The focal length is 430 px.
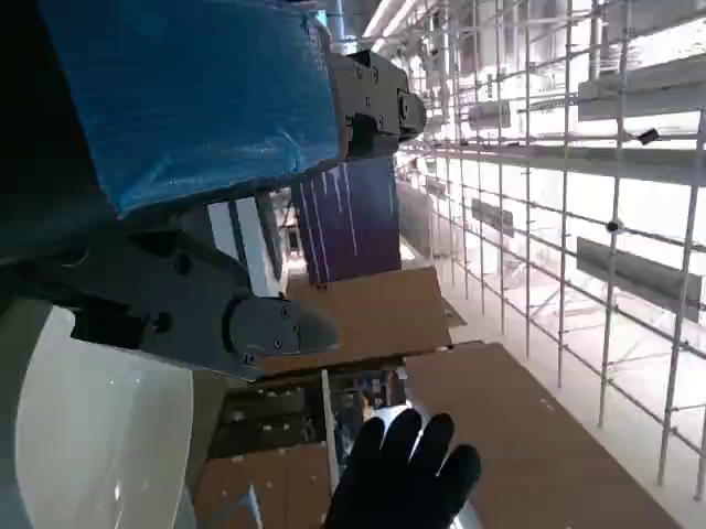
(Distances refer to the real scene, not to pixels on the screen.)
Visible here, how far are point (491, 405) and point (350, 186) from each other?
165.6cm

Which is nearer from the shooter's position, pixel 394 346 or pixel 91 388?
pixel 91 388

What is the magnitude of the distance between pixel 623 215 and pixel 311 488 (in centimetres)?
235.0

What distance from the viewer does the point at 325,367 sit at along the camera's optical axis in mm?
3378

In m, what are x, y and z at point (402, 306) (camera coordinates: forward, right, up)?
(3.558, 0.415, -0.326)

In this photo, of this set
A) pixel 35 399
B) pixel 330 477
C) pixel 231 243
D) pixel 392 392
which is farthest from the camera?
pixel 392 392

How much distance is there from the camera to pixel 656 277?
2306 mm

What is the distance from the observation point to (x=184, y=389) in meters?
0.448

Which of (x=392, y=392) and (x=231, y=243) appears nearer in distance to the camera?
(x=231, y=243)

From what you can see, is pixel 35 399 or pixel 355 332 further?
pixel 355 332

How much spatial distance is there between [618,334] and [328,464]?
1970 millimetres

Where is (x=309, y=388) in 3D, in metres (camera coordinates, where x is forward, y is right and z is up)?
(3.190, -0.310, -0.895)

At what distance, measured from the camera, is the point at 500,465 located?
2091 mm

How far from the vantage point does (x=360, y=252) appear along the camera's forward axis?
168.0 centimetres

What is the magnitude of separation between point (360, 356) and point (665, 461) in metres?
1.983

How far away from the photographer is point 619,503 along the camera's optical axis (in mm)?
1806

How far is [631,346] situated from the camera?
2.609 metres

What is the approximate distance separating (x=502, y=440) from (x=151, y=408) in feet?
7.233

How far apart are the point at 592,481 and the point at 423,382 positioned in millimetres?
1119

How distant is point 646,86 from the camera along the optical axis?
215.1 centimetres

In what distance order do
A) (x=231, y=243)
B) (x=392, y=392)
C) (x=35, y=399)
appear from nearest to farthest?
1. (x=35, y=399)
2. (x=231, y=243)
3. (x=392, y=392)

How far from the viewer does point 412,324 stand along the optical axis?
3528mm

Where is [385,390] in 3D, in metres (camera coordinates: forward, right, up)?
(3.178, 0.250, -0.908)
